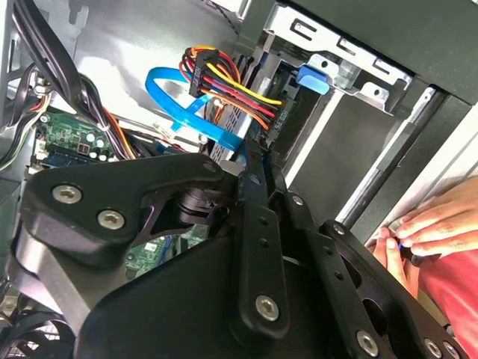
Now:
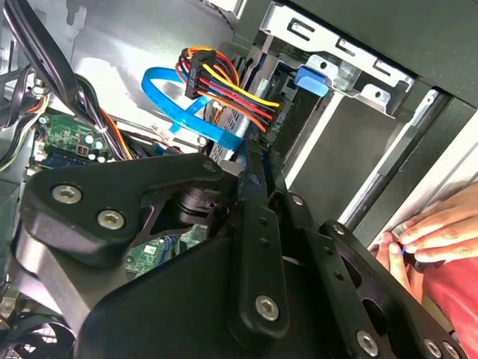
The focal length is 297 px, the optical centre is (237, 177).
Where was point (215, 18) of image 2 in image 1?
[216, 17]
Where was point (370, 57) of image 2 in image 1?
[370, 56]
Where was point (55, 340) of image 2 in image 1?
[58, 337]
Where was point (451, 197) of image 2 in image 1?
[447, 192]
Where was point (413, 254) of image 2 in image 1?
[409, 248]
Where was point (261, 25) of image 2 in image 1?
[264, 25]
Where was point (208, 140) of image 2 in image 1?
[208, 139]
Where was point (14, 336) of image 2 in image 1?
[17, 334]
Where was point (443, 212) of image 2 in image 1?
[438, 207]
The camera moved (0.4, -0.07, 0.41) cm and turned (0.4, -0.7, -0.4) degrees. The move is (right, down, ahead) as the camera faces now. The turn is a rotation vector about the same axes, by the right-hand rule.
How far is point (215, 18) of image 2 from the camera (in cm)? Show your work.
In image 1: (216, 17)
Lens distortion: small
Without the rotation = (216, 17) rotated by (-0.4, 0.7, 0.4) degrees = (221, 20)
Parallax in x = 221 - 215 = 6 px, too small to triangulate
Depth by eye ≈ 27.5 cm
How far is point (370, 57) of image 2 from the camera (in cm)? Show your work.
In image 1: (370, 56)
Lens distortion: small
Without the rotation = (370, 56) rotated by (-0.4, 0.7, 0.4) degrees = (375, 59)
Parallax in x = 375 - 370 = 5 px, too small to triangulate
Depth by eye ≈ 13.8 cm
